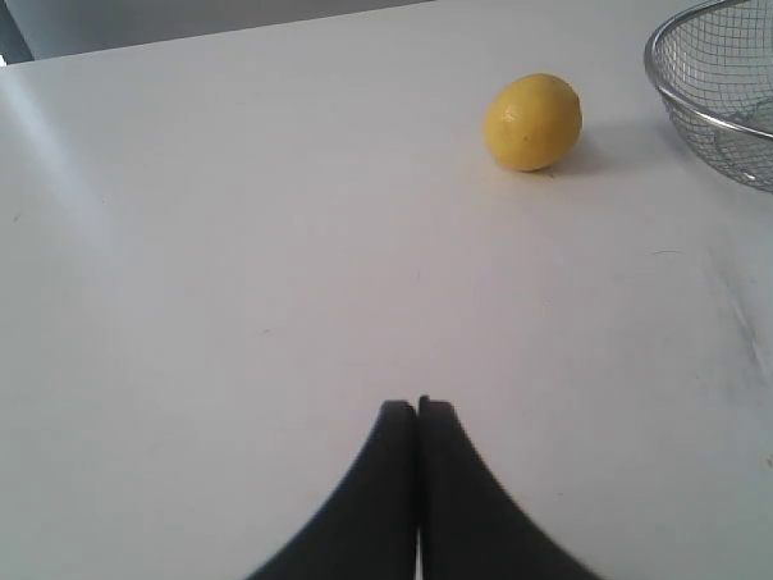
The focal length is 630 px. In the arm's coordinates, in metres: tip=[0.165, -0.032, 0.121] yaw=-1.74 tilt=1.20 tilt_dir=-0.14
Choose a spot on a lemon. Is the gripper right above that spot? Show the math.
Lemon: at (534, 122)
Where the gripper would land: below the image
Gap right in the image ≈ 0.067 m
Gap up in the image ≈ 0.272 m
Image right, in the arm's axes = (cos(yaw), sin(yaw)) = (cos(-1.74), sin(-1.74)) = (-0.168, -0.986)
Image up, in the arm's axes = (-sin(yaw), cos(yaw)) = (0.986, -0.168)
Move = gap right × image right + gap up × image up = 0.067 × (-0.168, -0.986) + 0.272 × (0.986, -0.168) = (0.257, -0.112) m
Goal = tip + move = (0.165, -0.032) + (0.257, -0.112) = (0.422, -0.144) m
Distance to move = √(0.257² + (-0.112)²) = 0.280 m
Lined up (within 0.02 m)? 0.280 ≥ 0.02, so no
